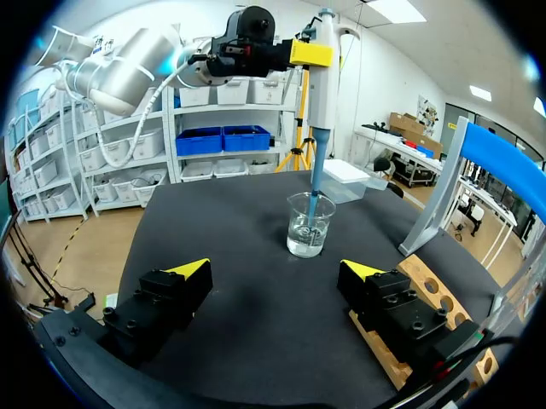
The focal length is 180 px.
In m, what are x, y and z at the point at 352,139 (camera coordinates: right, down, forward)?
(1.163, -0.912, 2.474)

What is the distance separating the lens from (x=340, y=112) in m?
2.29

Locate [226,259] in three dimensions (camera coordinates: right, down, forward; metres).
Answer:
(-0.075, 0.091, 0.252)

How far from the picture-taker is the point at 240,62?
169 mm

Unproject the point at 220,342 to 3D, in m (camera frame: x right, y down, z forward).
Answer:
(-0.061, 0.155, 0.142)

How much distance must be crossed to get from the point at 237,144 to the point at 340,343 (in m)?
1.53

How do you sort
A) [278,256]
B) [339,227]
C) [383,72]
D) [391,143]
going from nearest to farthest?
[278,256] → [339,227] → [391,143] → [383,72]

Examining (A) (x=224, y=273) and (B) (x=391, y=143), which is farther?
(B) (x=391, y=143)

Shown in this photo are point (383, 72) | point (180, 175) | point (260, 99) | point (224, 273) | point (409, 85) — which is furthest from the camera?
point (409, 85)

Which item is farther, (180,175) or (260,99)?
(180,175)

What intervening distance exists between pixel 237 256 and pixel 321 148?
0.19m

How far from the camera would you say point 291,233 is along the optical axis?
259mm

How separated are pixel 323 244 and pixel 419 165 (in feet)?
11.00

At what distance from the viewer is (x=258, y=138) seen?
1.50 metres

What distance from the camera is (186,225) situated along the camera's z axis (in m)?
0.31

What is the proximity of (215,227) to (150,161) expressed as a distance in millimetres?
1506

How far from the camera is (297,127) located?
5.048 ft

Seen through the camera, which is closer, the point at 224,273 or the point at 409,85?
the point at 224,273

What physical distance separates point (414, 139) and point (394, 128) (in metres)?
0.45

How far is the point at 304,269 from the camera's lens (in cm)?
24.4

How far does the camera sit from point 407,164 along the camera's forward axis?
2453 mm

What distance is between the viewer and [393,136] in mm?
1688

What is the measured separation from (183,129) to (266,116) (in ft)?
3.26
